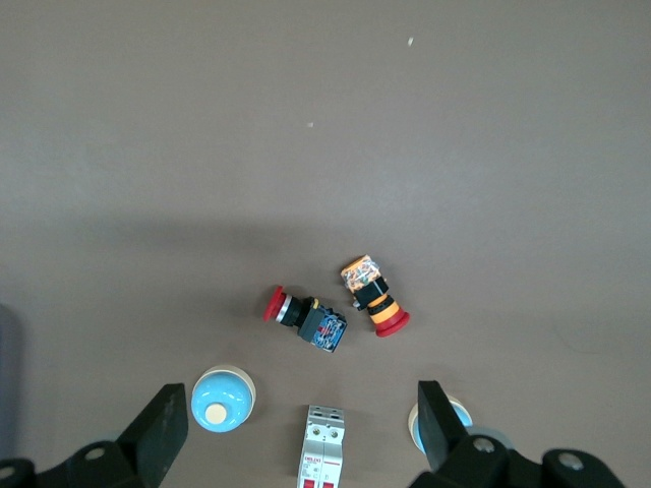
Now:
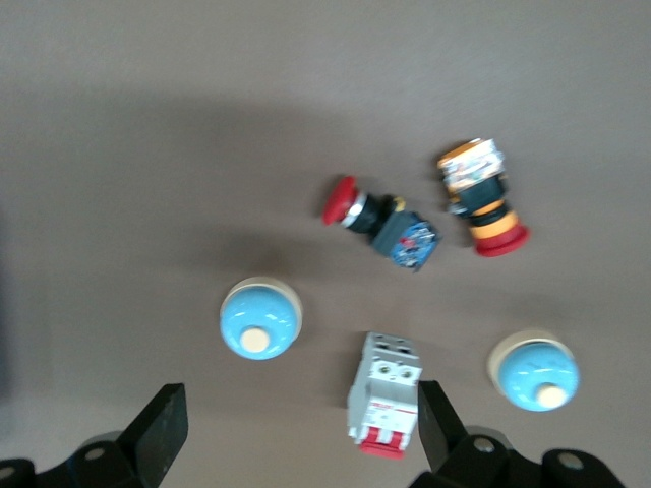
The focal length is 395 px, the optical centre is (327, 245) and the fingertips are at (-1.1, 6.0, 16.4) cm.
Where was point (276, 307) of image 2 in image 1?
[233, 387]
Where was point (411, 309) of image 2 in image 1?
[338, 383]
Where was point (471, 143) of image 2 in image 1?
[361, 258]
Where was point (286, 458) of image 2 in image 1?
out of view
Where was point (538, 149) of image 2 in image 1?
[410, 258]
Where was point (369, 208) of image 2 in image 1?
[294, 307]
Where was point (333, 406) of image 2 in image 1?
[286, 473]
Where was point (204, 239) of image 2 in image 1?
[180, 338]
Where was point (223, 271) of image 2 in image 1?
[194, 362]
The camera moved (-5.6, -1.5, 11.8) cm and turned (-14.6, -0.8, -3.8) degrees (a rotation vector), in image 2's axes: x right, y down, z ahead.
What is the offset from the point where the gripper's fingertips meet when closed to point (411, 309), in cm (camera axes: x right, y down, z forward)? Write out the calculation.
Match in image 1: (338, 383)
Lens distortion: small
With the camera's turn undone = (338, 383) rotated by (14.6, 0.8, 3.8) degrees = (337, 278)
Parallax in x = 337 - 411 = -74 px
Pixels from centre = 337 - 327 = 10 px
Depth = (focal length * move right - pixels from centre * move ahead) / parallax = (395 * (-5.6) - 10 * 11.8) / (-74) = (-2212 - 118) / (-74) = -2330 / (-74) = 31.5 cm
Right of the camera = (x - centre x) * depth / focal length = (411 - 327) * 31.5 / 395 = 6.7 cm
Down from the camera = (y - centre y) * depth / focal length = (309 - 245) * 31.5 / 395 = 5.1 cm
From the fingertips = (right, down, depth) - fingertips = (6.7, 5.1, 31.5) - (-1.1, 6.0, 16.4) = (7.8, -0.9, 15.1) cm
Is that point where the fingertips would close? no
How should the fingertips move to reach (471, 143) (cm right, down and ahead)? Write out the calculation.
Match in image 1: (361, 258)
Lens distortion: small
With the camera's turn undone = (361, 258) rotated by (14.6, 0.8, 3.8) degrees = (370, 158)
Parallax in x = 370 - 471 = -101 px
Pixels from centre = 370 - 327 = 43 px
Depth = (focal length * move right - pixels from centre * move ahead) / parallax = (395 * (-5.6) - 43 * 11.8) / (-101) = (-2212 - 507.4) / (-101) = -2719.4 / (-101) = 26.9 cm
Right of the camera = (x - centre x) * depth / focal length = (471 - 327) * 26.9 / 395 = 9.8 cm
Down from the camera = (y - centre y) * depth / focal length = (143 - 245) * 26.9 / 395 = -6.9 cm
From the fingertips = (right, down, depth) - fingertips = (9.8, -6.9, 26.9) - (-1.1, 6.0, 16.4) = (10.9, -12.9, 10.5) cm
Is that point where the fingertips would close? no
